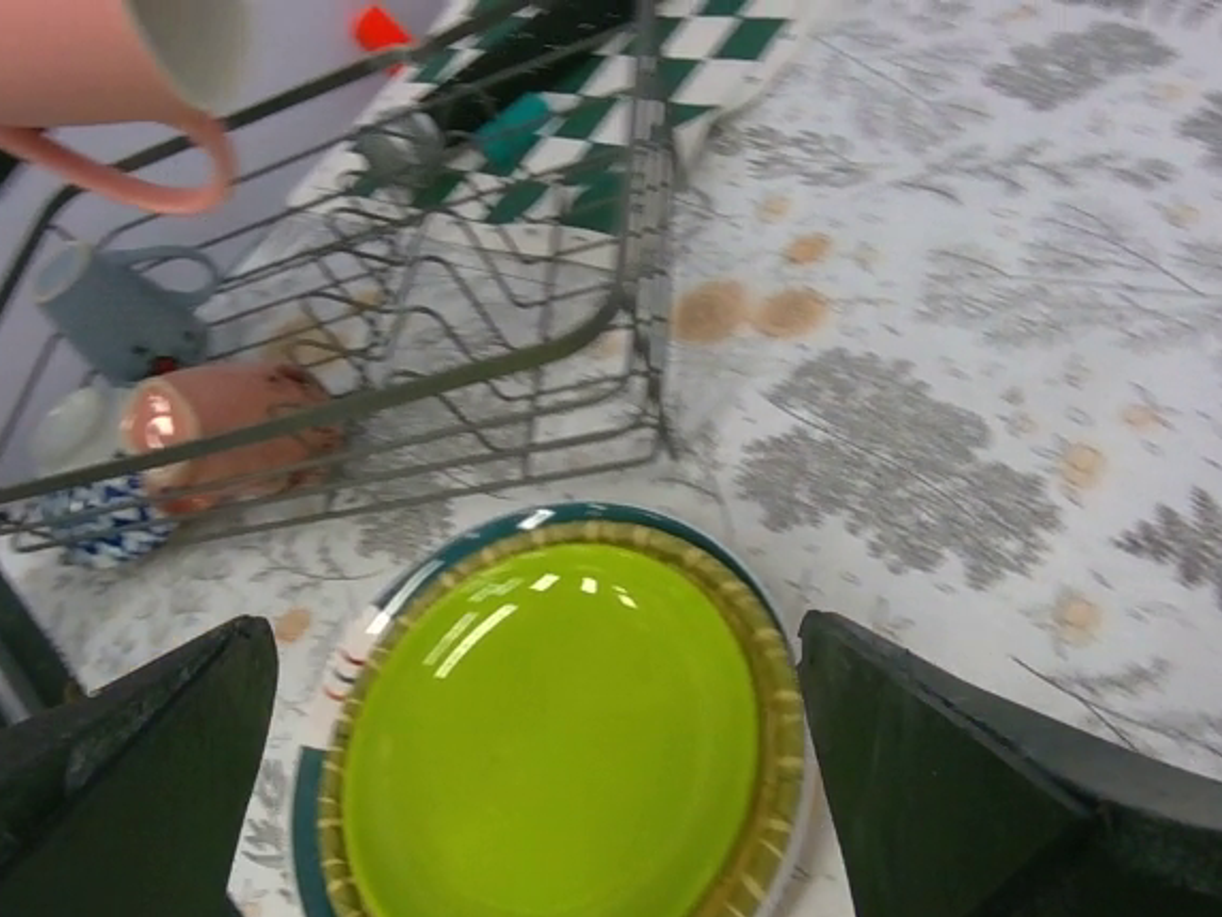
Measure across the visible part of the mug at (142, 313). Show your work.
True span ~ 8.3 cm
Endpoints: (43, 312), (196, 315)
Span in the image = sqrt((196 - 43)**2 + (315 - 312)**2) = 153 px
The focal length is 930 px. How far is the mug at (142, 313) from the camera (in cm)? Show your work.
Distance = focal length * true span / span in the image = 930 * 8.3 / 153 = 50.5 cm
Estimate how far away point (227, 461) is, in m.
0.422
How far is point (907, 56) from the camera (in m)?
0.467
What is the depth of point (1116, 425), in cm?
32.2
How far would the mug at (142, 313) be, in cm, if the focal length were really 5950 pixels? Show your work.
Distance = focal length * true span / span in the image = 5950 * 8.3 / 153 = 322.8 cm
